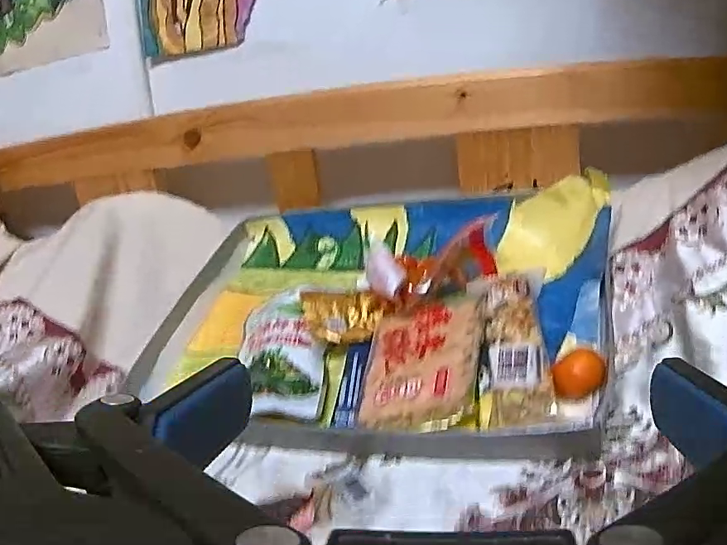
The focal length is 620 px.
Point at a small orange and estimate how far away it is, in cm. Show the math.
Pixel: (579, 373)
Endpoints: (554, 385), (603, 360)
Size in pixels = sqrt((603 - 554)^2 + (385 - 360)^2) = 55 px
True size: about 3.3 cm
Distance = focal length * true size / size in pixels = 620 * 3.3 / 55 = 37.2 cm
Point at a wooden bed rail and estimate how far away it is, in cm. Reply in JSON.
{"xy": [515, 123], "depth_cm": 57.8}
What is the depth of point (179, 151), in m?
0.610
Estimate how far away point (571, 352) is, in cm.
36.1
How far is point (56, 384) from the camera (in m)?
0.427
